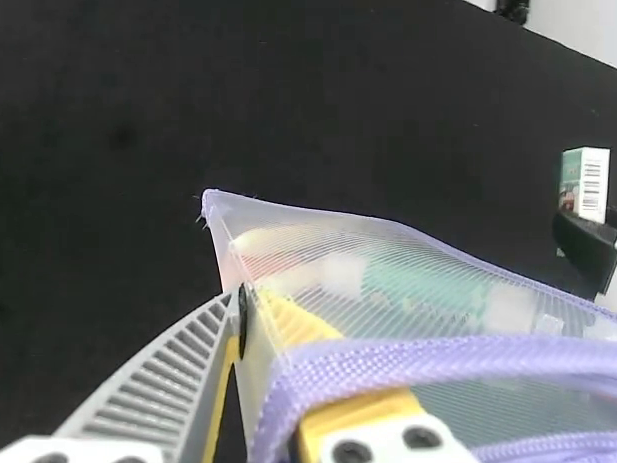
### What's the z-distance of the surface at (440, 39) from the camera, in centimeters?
It's 39.3 cm away.

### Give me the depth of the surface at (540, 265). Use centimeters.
Around 39.6 cm.

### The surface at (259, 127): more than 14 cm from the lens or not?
Yes.

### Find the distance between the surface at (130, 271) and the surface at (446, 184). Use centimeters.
25.4 cm or so.

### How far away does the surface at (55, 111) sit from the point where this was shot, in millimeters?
About 300 mm.

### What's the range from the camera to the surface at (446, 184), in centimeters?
About 38.0 cm from the camera.

